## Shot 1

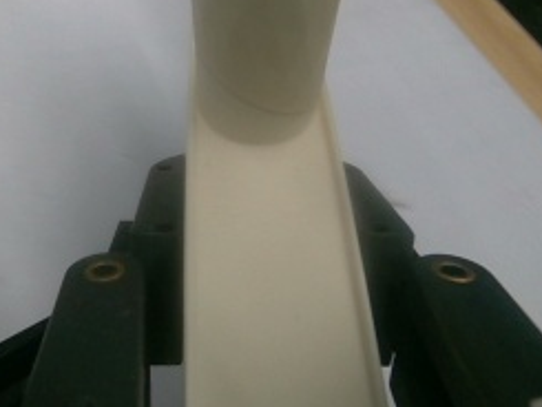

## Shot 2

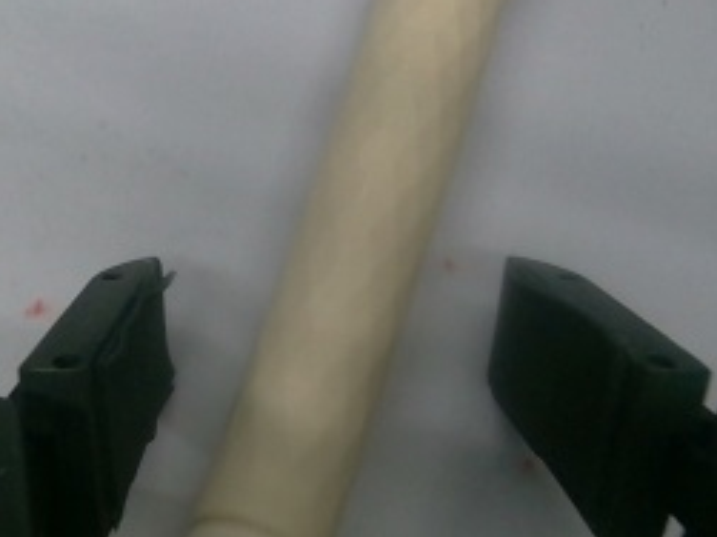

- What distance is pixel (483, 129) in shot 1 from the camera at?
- approximately 249 mm
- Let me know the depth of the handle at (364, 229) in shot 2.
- approximately 104 mm
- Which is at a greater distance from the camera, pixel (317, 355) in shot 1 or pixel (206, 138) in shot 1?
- pixel (206, 138) in shot 1
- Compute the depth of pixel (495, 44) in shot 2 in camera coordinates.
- approximately 133 mm
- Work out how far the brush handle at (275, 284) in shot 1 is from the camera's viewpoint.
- approximately 77 mm
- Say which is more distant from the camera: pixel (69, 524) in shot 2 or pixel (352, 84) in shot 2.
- pixel (352, 84) in shot 2
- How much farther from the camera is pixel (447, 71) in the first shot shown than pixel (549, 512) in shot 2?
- 157 mm
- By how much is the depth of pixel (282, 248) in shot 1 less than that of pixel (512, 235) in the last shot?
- 39 mm
